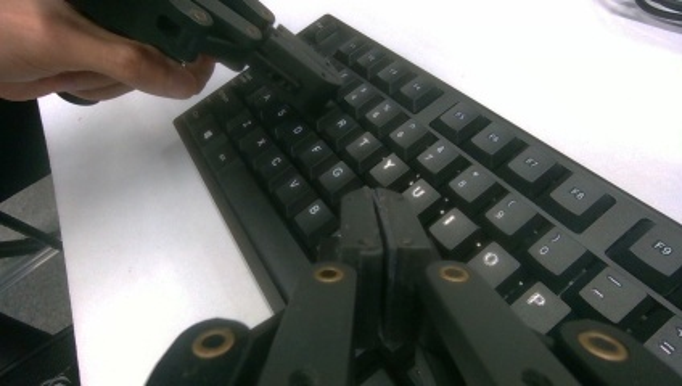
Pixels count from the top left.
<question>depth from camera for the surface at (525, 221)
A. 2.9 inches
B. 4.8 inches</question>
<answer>B.</answer>
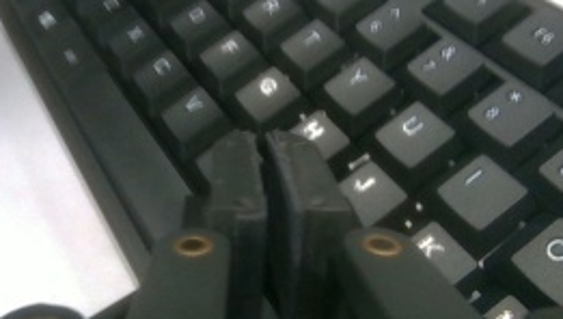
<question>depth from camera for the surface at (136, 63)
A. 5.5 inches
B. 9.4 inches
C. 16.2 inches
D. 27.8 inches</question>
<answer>A.</answer>
